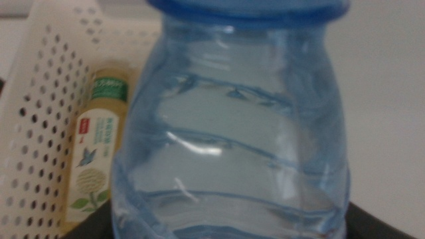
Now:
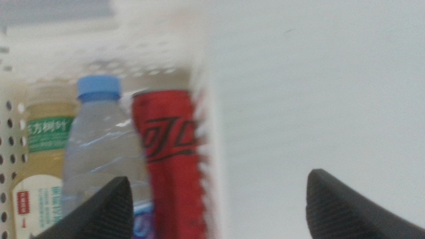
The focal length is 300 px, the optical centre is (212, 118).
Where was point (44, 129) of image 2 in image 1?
[107, 83]
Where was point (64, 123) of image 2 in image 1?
[121, 83]
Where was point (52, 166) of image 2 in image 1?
[109, 106]
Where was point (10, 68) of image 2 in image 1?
[96, 46]
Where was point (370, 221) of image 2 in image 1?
on the gripper
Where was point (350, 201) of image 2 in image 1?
on the gripper
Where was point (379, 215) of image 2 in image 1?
on the gripper
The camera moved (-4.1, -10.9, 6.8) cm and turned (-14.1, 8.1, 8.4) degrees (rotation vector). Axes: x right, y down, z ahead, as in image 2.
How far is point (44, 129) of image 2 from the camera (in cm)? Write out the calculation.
In image 1: (107, 83)
Lens distortion: small
Without the rotation = (107, 83) rotated by (14.1, -8.1, -8.4) degrees = (38, 21)
Disparity in y = 21 − 129 = -108 px
Pixels from centre = 21 − 118 = -97 px
Depth = (focal length × move down − pixels from centre × move ahead) / disparity = (300 × (-10.9) − (-97) × 6.8) / (-108) = (-3270 − (-659.6)) / (-108) = -2610.4 / (-108) = 24.2 cm
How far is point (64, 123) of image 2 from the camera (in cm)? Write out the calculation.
In image 1: (121, 83)
Lens distortion: small
Without the rotation = (121, 83) rotated by (14.1, -8.1, -8.4) degrees = (55, 19)
Disparity in y = 19 − 123 = -104 px
Pixels from centre = 19 − 118 = -99 px
Depth = (focal length × move down − pixels from centre × move ahead) / disparity = (300 × (-10.9) − (-99) × 6.8) / (-104) = (-3270 − (-673.2)) / (-104) = -2596.8 / (-104) = 25.0 cm
